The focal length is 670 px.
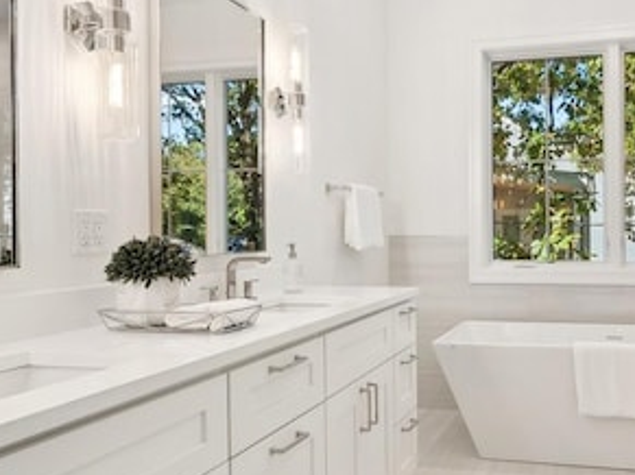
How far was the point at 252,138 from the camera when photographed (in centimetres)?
256

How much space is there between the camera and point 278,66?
2760 millimetres

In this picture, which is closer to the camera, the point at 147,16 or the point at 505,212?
the point at 147,16

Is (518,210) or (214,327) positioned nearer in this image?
(214,327)

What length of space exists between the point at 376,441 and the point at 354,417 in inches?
9.3

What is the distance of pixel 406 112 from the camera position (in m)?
3.87

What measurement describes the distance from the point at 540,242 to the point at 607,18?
4.25ft

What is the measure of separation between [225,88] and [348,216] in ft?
3.41

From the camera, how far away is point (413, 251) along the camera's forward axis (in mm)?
3858

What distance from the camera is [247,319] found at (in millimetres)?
1685

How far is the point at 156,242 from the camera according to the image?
1765mm

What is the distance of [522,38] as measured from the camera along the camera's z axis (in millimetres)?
3590

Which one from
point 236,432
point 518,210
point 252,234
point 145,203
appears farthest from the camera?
point 518,210

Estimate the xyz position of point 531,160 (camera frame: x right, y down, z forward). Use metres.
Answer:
(1.25, -0.45, 3.72)

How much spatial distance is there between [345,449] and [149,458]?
0.92 m

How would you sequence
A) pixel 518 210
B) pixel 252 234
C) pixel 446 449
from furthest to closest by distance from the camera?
pixel 518 210 > pixel 446 449 > pixel 252 234

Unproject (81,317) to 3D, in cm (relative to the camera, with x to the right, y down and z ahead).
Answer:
(-56, 19, 179)

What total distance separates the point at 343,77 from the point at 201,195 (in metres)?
1.38

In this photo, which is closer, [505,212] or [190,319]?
[190,319]

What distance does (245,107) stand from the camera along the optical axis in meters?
2.53

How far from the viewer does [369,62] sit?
12.1ft

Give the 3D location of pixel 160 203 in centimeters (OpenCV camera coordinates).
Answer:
(-45, -10, 209)

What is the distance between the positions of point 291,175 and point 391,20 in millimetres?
1592
